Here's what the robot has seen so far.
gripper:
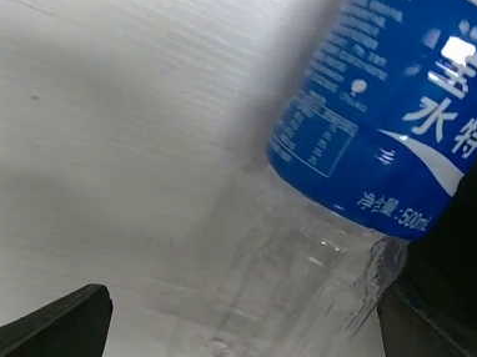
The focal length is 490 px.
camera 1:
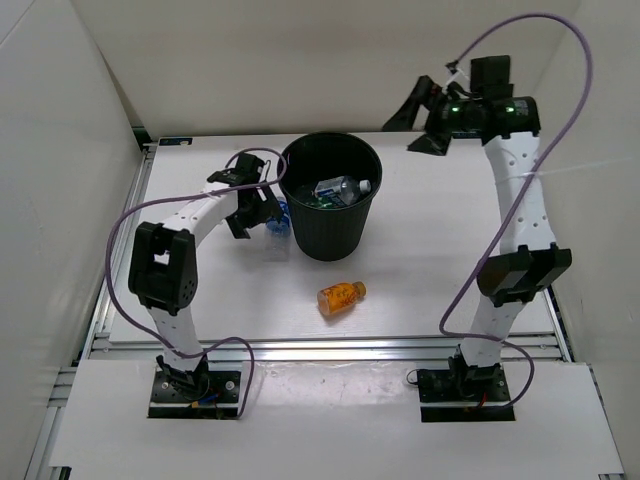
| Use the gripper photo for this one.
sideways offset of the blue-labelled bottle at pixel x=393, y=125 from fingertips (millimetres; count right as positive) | 43 |
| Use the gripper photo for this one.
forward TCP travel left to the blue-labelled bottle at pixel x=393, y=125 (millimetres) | 33 |
